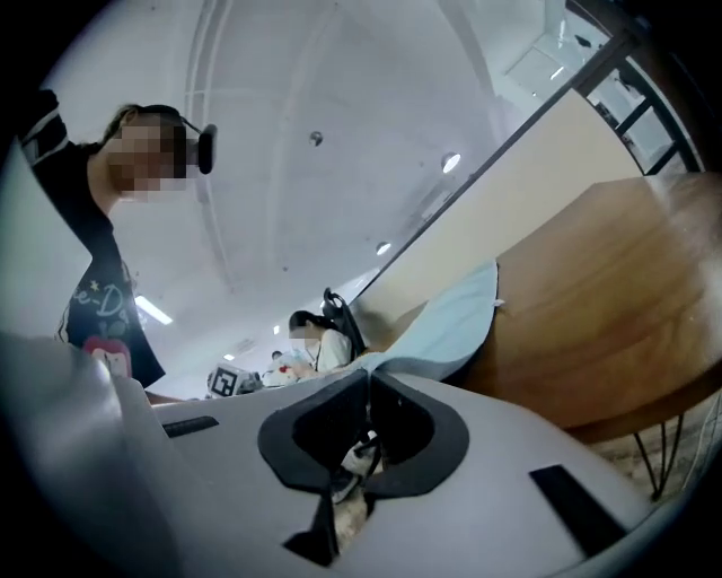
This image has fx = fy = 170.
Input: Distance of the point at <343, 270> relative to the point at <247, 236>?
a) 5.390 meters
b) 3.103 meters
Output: b)
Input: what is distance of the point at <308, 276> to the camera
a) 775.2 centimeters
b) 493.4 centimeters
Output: b)
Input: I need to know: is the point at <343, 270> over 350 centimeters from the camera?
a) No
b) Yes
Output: b)
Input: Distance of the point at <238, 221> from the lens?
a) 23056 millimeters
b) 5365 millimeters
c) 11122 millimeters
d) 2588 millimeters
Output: d)
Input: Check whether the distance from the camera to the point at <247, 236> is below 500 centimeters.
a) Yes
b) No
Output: a)
